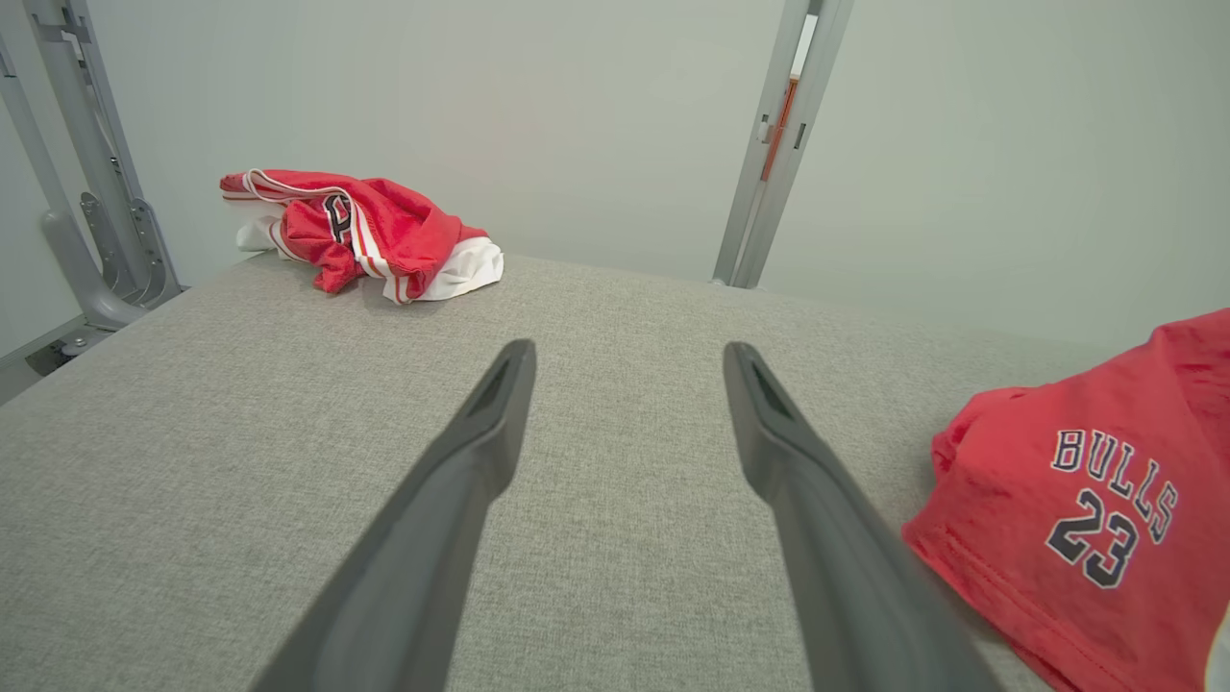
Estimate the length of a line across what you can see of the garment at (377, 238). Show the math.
Real span ~ 20.9 cm
Endpoints: (254, 219), (503, 258)
Apparent span = sqrt((503 - 254)**2 + (258 - 219)**2) = 252 px
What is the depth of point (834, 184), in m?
0.693
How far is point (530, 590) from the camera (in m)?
0.190
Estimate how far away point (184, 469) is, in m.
0.214
